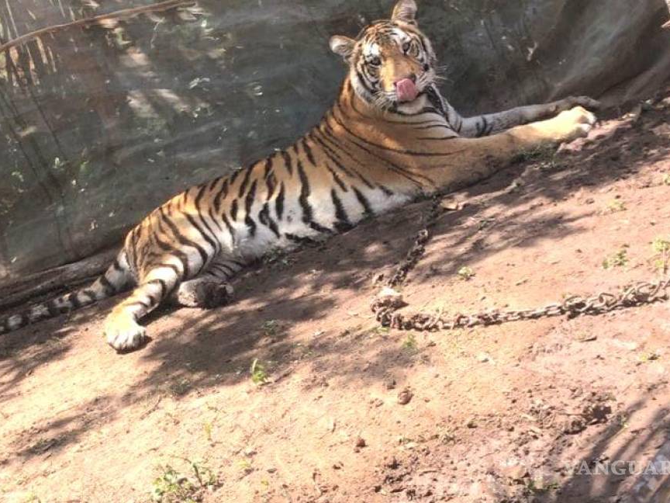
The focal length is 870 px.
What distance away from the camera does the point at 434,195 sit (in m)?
6.52

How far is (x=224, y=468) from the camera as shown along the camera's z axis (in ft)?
12.2

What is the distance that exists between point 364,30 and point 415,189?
141 centimetres

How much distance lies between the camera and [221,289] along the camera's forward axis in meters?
5.84

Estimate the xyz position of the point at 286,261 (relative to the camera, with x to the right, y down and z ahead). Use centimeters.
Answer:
(-35, 7, 633)

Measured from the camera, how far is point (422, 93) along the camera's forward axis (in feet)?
22.2

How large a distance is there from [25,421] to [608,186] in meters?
3.69

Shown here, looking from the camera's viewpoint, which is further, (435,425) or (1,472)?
(1,472)

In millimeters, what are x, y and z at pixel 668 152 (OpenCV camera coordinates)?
(2087, -618, 5482)

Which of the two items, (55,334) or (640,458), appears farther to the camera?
(55,334)

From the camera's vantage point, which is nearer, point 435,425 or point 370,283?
point 435,425

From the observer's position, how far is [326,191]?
6.64m

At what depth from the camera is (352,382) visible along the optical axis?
13.2 ft

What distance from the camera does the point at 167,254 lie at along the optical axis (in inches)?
253

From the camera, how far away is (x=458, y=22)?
7.19 metres

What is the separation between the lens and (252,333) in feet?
16.7

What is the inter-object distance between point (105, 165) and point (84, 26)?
112 cm

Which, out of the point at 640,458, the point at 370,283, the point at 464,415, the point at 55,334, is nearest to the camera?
the point at 640,458

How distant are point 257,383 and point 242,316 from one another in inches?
47.1

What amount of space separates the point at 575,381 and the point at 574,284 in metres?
0.84

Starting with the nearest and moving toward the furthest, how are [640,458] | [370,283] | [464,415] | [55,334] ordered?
[640,458] < [464,415] < [370,283] < [55,334]

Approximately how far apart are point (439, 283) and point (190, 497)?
194 cm

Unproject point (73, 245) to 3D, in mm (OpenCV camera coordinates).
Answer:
(-2185, -49, 7233)
